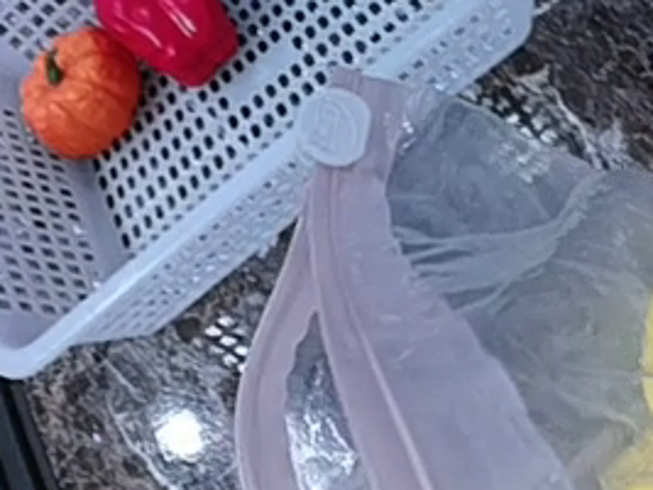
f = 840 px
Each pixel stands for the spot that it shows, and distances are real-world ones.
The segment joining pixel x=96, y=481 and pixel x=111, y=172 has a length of 19 cm.
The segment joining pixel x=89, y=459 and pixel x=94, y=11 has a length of 28 cm.
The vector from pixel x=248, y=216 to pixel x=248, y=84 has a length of 12 cm.
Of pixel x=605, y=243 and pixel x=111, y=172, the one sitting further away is pixel x=111, y=172.
